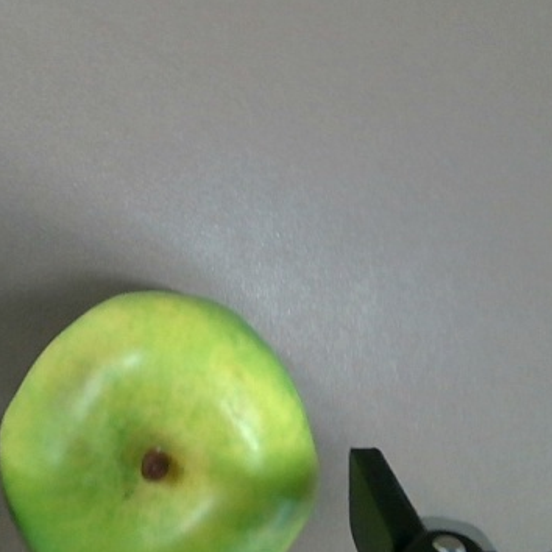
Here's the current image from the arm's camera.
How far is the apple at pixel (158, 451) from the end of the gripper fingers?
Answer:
4.5 cm
